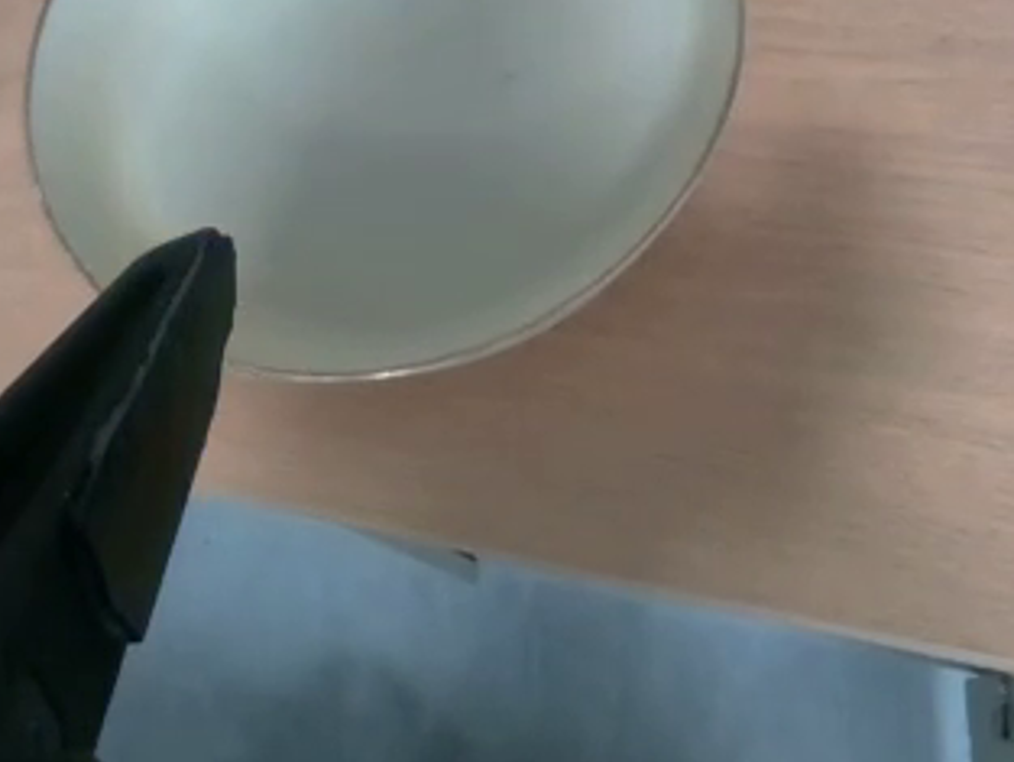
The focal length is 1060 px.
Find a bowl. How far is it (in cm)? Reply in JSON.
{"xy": [387, 59], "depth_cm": 23.1}
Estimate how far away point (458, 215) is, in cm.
21.6
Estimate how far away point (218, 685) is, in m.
0.980
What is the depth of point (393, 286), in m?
0.211
